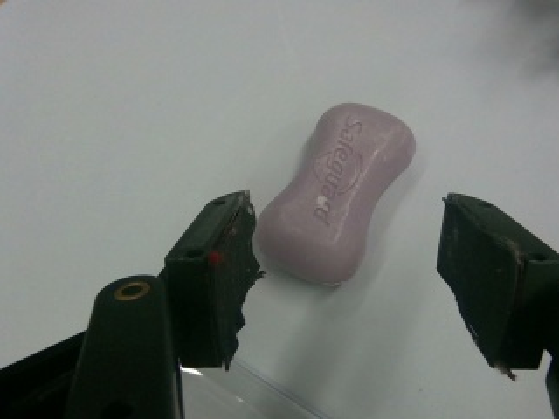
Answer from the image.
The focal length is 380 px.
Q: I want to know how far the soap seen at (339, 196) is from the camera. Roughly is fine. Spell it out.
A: seventeen centimetres
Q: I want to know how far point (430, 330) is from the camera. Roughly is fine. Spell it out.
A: seventeen centimetres
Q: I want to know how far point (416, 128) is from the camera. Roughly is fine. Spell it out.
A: twenty-one centimetres
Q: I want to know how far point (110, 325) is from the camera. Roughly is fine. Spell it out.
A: six centimetres
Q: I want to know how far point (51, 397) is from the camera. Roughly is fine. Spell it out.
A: seven centimetres
